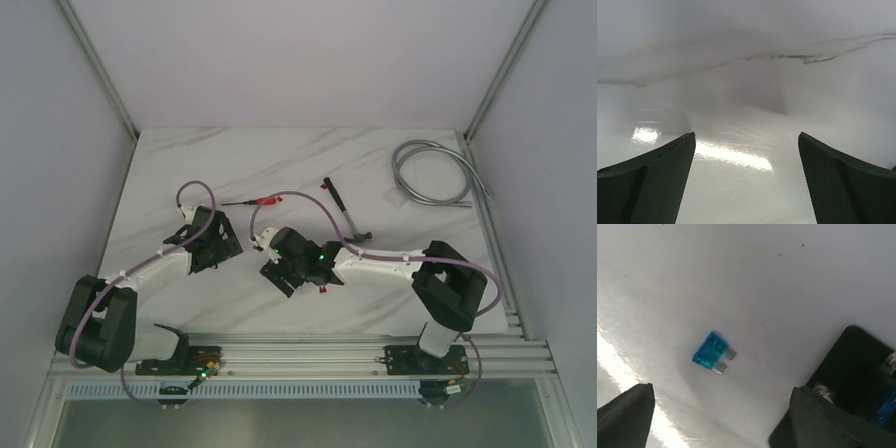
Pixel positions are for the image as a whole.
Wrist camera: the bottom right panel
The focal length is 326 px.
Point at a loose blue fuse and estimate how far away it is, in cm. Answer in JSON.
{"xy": [713, 352], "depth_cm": 17.7}
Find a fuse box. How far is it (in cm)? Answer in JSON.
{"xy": [875, 392], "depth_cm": 17.5}
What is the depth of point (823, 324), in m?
0.17
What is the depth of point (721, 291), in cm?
17.0
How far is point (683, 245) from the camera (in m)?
0.16
